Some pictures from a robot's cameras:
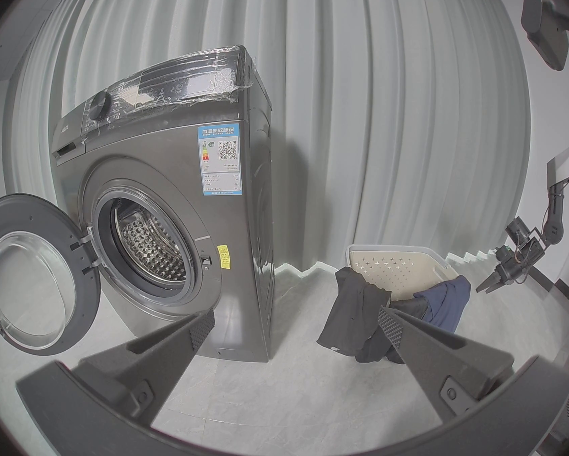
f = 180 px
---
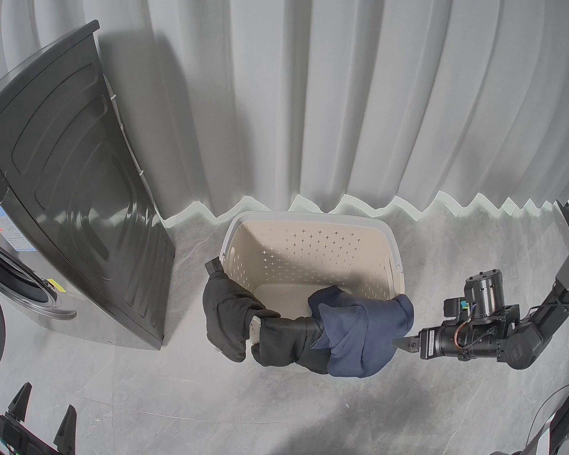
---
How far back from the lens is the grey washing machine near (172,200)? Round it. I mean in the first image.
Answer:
29 cm
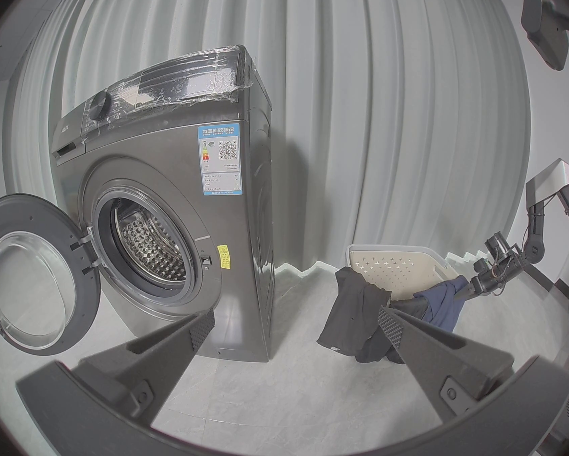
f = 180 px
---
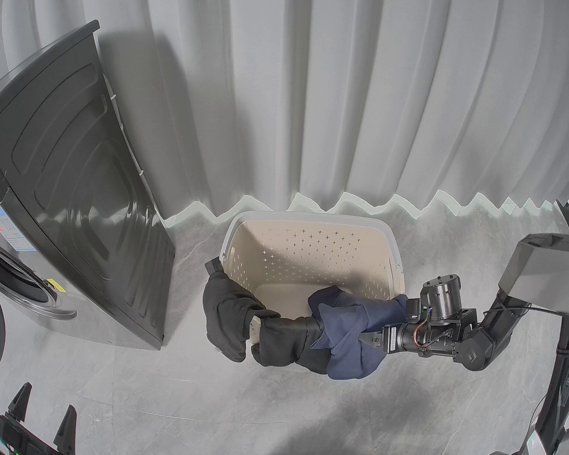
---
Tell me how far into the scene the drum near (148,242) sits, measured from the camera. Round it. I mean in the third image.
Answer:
61 cm
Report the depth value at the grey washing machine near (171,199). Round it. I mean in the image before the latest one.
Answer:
29 cm
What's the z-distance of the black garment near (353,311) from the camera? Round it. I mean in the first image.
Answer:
42 cm
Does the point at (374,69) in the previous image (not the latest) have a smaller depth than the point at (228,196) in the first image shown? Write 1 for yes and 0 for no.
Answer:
0
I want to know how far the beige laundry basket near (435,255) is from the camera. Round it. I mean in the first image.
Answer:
53 cm
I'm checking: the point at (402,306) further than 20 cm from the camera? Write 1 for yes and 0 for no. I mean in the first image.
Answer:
1
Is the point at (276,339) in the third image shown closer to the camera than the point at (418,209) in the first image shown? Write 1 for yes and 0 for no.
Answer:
1
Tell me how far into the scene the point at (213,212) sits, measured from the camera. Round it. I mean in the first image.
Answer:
29 cm
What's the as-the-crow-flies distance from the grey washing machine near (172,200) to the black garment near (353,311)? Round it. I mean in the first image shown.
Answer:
49 cm
